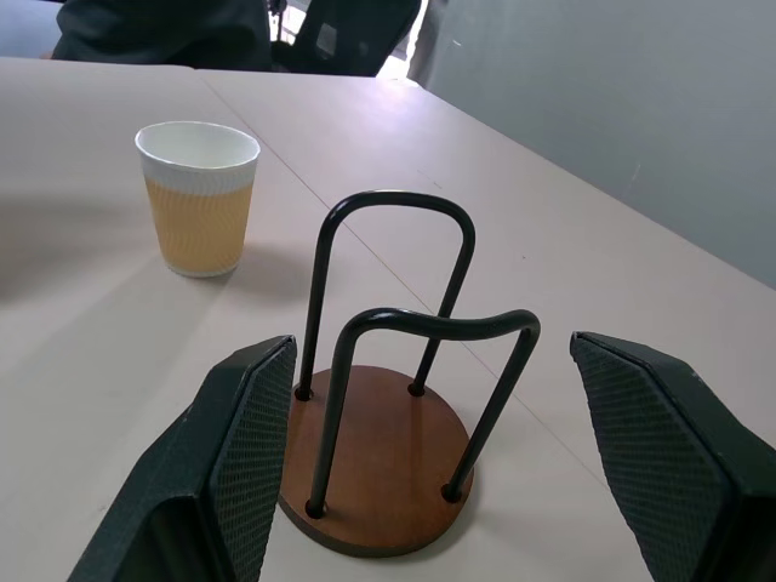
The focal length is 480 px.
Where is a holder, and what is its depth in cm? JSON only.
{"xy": [381, 414], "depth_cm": 25.4}
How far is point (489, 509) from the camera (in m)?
0.231
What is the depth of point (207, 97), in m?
0.594
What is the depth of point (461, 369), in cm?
30.4
